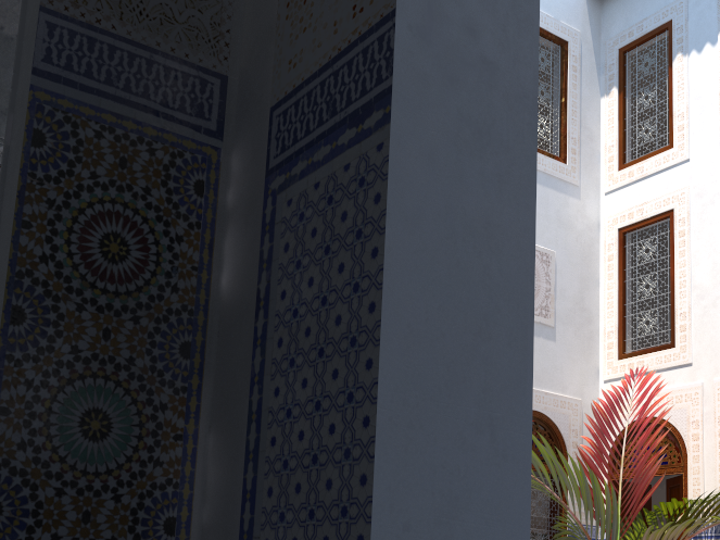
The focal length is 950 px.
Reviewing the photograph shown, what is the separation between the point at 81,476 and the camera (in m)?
1.12

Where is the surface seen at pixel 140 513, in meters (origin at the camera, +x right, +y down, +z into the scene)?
(-0.27, 0.30, 1.15)

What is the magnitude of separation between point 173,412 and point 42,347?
0.18 metres

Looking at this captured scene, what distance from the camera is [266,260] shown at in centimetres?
117

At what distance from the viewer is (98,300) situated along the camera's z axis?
1195 mm

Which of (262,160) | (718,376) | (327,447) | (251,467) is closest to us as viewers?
(327,447)

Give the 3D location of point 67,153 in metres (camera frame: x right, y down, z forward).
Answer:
(-0.37, -0.14, 1.23)

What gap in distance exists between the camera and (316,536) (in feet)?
3.09

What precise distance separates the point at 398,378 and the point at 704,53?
6725 mm

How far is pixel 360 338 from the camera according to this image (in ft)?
3.15

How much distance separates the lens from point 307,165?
3.73 feet

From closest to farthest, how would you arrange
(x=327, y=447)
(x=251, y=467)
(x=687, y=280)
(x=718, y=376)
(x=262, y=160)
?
1. (x=327, y=447)
2. (x=251, y=467)
3. (x=262, y=160)
4. (x=718, y=376)
5. (x=687, y=280)

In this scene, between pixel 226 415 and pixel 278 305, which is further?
pixel 226 415

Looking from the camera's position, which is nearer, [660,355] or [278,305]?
[278,305]

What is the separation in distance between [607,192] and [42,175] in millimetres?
6415

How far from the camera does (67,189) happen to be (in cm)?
121

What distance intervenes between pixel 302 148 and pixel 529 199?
43 centimetres

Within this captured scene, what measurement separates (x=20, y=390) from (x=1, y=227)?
0.19 m

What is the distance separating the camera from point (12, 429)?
1091 millimetres

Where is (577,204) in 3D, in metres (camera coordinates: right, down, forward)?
(1.57, -0.45, 7.08)

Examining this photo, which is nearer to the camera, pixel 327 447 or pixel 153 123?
pixel 327 447

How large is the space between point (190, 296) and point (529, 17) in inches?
24.2

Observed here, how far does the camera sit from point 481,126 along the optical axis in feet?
2.55
